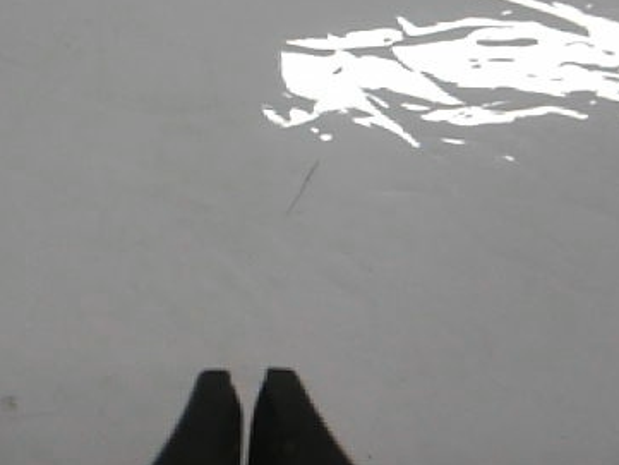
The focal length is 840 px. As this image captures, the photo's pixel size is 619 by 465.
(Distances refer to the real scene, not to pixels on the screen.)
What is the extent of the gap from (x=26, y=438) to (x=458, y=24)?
156mm

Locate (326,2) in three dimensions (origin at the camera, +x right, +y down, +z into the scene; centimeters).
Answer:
(0.5, -6.5, 23.8)

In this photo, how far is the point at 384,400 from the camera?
20.3 centimetres

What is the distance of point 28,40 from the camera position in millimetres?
234

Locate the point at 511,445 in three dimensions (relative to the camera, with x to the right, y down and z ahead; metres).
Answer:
(0.046, 0.048, 0.200)

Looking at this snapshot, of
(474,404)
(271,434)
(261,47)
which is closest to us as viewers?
(271,434)

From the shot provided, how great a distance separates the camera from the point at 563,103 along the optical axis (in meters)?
0.228

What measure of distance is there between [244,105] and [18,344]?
85 mm

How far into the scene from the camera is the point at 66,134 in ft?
0.735

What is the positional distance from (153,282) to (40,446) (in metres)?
0.047

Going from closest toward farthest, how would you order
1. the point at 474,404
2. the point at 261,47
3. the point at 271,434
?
the point at 271,434, the point at 474,404, the point at 261,47

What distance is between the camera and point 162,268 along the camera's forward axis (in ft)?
0.698

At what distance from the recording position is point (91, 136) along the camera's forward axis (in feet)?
0.735

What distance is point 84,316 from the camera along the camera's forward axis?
209 mm

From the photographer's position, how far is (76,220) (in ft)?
0.710

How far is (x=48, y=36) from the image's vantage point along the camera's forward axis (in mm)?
234

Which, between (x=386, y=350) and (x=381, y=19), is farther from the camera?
(x=381, y=19)

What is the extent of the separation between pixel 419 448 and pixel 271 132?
0.087 m

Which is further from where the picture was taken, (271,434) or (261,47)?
(261,47)

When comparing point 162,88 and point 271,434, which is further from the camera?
point 162,88

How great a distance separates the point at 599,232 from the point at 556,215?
11 millimetres

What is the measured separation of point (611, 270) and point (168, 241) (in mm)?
109

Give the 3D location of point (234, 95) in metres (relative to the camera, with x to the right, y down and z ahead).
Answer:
(-0.021, -0.038, 0.229)
